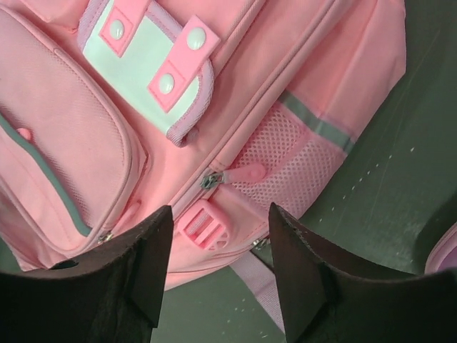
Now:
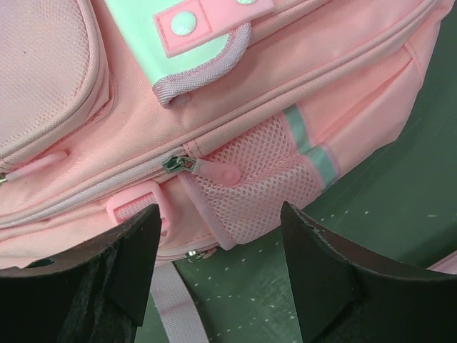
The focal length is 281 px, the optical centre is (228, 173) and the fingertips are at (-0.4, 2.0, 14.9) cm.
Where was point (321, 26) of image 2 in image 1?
[274, 18]
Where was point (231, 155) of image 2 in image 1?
[251, 155]
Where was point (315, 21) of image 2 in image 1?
[267, 18]
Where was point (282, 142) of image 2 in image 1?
[289, 127]
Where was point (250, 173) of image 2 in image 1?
[273, 163]
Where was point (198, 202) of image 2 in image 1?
[242, 202]
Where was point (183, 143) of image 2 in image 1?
[208, 164]
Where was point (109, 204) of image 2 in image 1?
[179, 227]
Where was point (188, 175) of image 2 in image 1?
[225, 185]
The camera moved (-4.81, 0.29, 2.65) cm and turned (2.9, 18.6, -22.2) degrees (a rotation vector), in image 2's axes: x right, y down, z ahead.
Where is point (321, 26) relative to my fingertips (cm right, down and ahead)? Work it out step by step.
In image 1: (274, 18)
Lens distortion: small
Without the rotation = (274, 18) rotated by (-2.9, -18.6, 22.2) degrees = (234, 50)
Shift in x = 234 - 321 = -87 px
Pixels from centre = 234 - 228 = 6 px
Depth = (focal length · move right - pixels from centre · move ahead) / shift = (281 · (-4.81) - 6 · 2.65) / (-87) = (-1351.61 - 15.9) / (-87) = -1367.51 / (-87) = 15.7 cm
Right of the camera ≈ 5.3 cm
Down from the camera ≈ -8.4 cm
Offset = (right, down, depth) - fingertips = (5.3, -8.4, 15.7) - (-0.4, 2.0, 14.9) = (5.7, -10.4, 0.8) cm
Is that point where the fingertips would close? no
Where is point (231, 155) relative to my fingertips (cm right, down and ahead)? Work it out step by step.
In image 1: (251, 155)
Lens distortion: small
Without the rotation = (251, 155) rotated by (-2.9, -18.6, 22.2) degrees = (163, 161)
Shift in x = 163 - 231 = -68 px
Pixels from centre = 163 - 228 = -65 px
Depth = (focal length · move right - pixels from centre · move ahead) / shift = (281 · (-4.81) - (-65) · 2.65) / (-68) = (-1351.61 - (-172.25)) / (-68) = -1179.36 / (-68) = 17.3 cm
Right of the camera = (x - centre x) · depth / focal length = (231 - 228) · 17.3 / 281 = 0.2 cm
Down from the camera = (y - centre y) · depth / focal length = (155 - 173) · 17.3 / 281 = -1.1 cm
Offset = (right, down, depth) - fingertips = (0.2, -1.1, 17.3) - (-0.4, 2.0, 14.9) = (0.6, -3.1, 2.4) cm
Is that point where the fingertips would close? no
